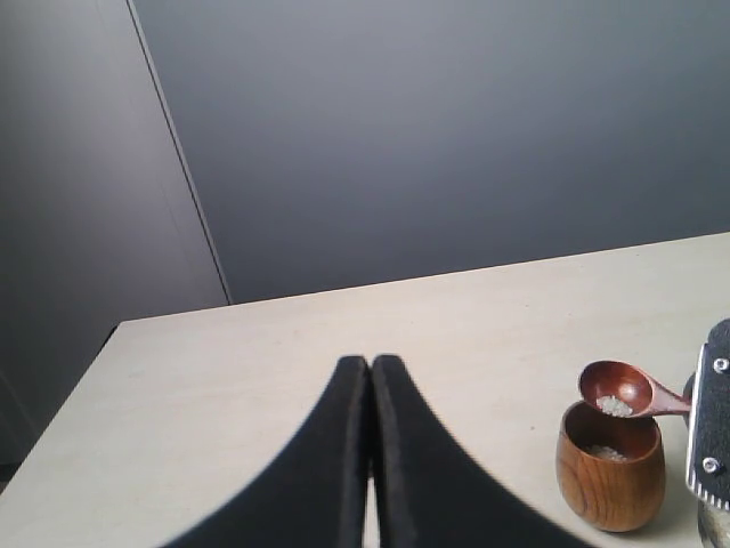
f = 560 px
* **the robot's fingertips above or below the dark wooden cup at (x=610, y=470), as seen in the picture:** above
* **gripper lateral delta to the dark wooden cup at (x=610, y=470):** right by 16 cm
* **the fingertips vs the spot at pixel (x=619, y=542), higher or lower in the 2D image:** higher
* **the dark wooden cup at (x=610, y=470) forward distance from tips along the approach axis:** 20 cm
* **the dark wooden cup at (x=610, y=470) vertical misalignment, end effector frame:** down by 20 cm
